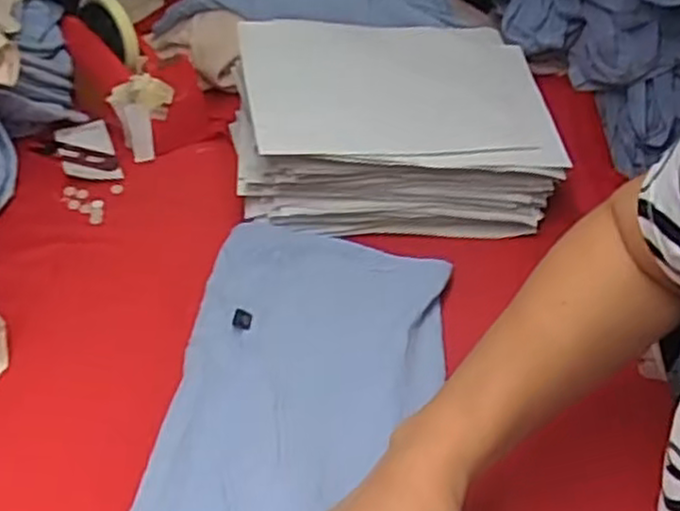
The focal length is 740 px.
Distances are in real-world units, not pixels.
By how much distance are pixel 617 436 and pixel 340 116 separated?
0.41m

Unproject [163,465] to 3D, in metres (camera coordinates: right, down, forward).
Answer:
(-0.109, 0.130, 0.468)

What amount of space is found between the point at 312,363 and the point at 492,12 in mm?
518

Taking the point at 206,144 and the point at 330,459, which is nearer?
the point at 330,459

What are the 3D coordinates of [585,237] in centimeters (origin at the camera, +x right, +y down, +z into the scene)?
(14.1, -1.0, 42.2)

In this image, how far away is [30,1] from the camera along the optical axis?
2.478 ft

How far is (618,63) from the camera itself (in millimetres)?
836

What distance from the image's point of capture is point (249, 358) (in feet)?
1.78

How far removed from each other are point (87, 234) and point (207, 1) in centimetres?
30.4

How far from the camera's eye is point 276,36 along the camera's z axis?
2.379 feet

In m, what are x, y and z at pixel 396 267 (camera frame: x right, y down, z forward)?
(0.047, 0.010, 0.607)

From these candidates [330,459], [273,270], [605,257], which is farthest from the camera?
[273,270]

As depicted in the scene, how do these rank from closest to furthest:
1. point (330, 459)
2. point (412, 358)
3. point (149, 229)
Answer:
1. point (330, 459)
2. point (412, 358)
3. point (149, 229)

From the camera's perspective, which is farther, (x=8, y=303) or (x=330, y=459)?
(x=8, y=303)

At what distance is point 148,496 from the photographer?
45.1cm

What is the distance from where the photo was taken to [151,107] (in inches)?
28.31

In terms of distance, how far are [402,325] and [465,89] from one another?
300 millimetres

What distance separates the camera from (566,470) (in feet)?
1.54

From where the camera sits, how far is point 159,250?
676 millimetres

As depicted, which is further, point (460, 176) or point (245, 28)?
point (245, 28)

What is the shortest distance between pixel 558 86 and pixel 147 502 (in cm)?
65.7

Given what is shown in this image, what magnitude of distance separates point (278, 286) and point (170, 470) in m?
0.18

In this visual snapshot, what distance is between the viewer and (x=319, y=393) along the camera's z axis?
518 millimetres
